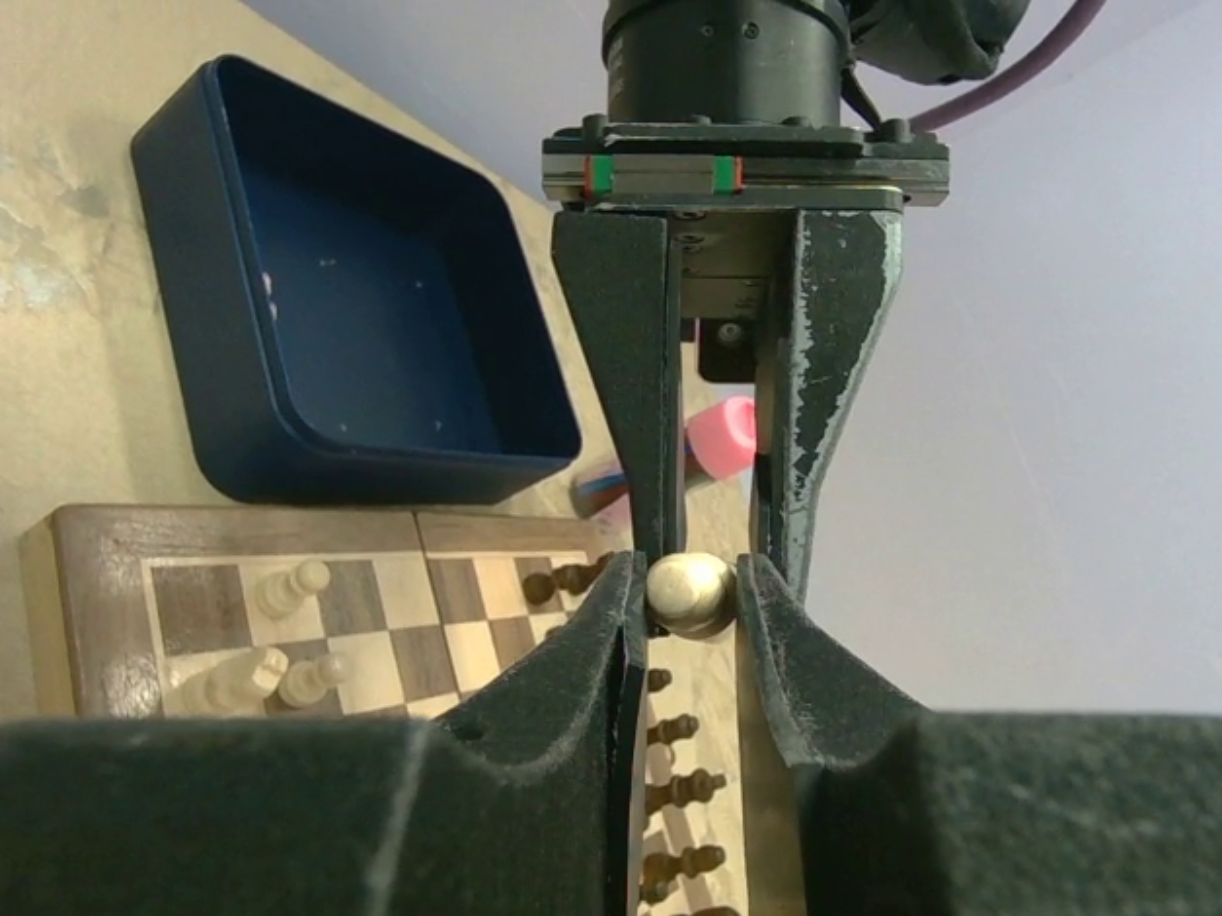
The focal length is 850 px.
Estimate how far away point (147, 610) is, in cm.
27.2
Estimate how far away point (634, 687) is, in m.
0.101
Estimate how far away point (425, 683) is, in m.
0.353
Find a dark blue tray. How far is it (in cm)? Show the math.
Pixel: (371, 379)
Edge pixels: (313, 94), (399, 502)
Apparent span = √((399 - 313)² + (502 - 94)²) = 417 px
Actual span ≈ 19.7 cm
Depth = focal length × actual span / apparent span = 850 × 19.7 / 417 = 40.2 cm
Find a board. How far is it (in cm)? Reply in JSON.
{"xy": [141, 573], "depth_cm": 27.4}
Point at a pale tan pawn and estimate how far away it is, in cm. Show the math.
Pixel: (285, 589)
Edge pixels: (258, 606), (327, 571)
Apparent span = √((327 - 258)² + (606 - 571)²) = 77 px
Actual span ≈ 2.9 cm
Depth = focal length × actual span / apparent span = 850 × 2.9 / 77 = 32.0 cm
